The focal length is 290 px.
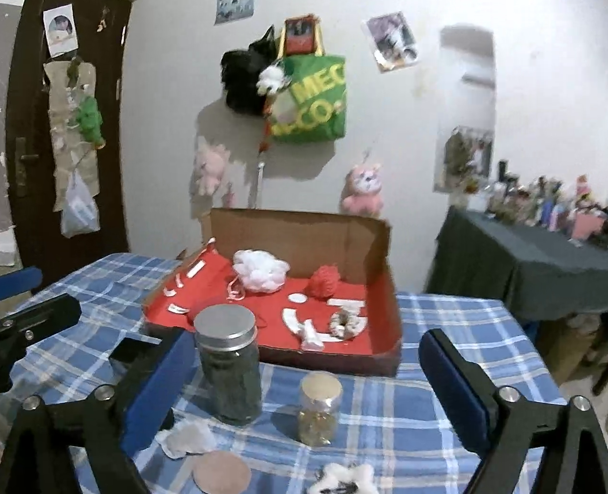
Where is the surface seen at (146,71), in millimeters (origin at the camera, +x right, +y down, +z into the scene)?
(-900, -1005, 1297)

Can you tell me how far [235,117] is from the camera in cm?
132.5

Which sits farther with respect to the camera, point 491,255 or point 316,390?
point 491,255

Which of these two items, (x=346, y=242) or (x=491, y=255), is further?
(x=491, y=255)

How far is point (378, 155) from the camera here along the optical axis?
1278mm

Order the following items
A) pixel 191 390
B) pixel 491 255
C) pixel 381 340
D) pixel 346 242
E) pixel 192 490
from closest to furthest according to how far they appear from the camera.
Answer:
1. pixel 192 490
2. pixel 191 390
3. pixel 381 340
4. pixel 346 242
5. pixel 491 255

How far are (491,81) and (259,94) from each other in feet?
3.592

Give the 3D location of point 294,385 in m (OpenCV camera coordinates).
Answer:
(-0.012, 0.168, 0.329)

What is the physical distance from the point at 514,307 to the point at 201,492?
0.870 m

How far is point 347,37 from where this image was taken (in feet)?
3.627

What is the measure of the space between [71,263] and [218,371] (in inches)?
58.00

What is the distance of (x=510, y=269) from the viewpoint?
68.1 centimetres

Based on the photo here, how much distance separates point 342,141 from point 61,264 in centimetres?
151.8

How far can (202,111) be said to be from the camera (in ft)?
4.384

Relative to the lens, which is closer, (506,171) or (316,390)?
(316,390)

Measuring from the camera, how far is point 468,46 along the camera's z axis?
1001 millimetres

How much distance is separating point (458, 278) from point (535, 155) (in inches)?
31.83

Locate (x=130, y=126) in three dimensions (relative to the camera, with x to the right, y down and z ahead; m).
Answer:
(-1.027, -0.716, 1.425)

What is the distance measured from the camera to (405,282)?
4.785 feet

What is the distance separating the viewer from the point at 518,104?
1043mm

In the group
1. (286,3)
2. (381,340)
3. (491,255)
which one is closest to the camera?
(381,340)

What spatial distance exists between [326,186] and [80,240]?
4.355 ft

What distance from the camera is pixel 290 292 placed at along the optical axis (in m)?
0.547
